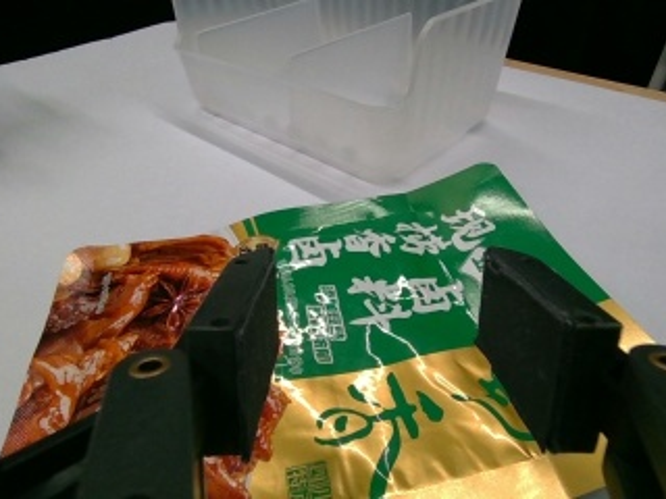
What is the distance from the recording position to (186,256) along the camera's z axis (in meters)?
0.220

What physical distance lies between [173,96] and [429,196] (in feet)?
0.917

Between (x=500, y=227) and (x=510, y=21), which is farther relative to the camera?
(x=510, y=21)

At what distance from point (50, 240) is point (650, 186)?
1.166 ft

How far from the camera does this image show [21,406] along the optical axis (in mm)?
168

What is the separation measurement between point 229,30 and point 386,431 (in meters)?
0.314

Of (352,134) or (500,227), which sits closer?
(500,227)

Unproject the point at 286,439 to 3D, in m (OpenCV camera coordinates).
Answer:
(-0.015, 0.063, 0.150)

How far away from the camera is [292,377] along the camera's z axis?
16.6 centimetres

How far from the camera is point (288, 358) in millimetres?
172

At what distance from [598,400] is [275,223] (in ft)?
0.590

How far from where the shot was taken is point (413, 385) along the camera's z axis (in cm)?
16.4

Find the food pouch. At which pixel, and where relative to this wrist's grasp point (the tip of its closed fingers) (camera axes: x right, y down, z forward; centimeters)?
(369,273), offset (0.6, 0.4, 9.1)

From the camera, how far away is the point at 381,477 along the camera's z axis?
142 mm

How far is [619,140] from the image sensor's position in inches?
12.26

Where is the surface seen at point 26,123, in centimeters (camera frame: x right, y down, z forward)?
(-25.6, -10.5, 37.9)

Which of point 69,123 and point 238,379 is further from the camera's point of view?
point 69,123

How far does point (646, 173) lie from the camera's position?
28.0 cm
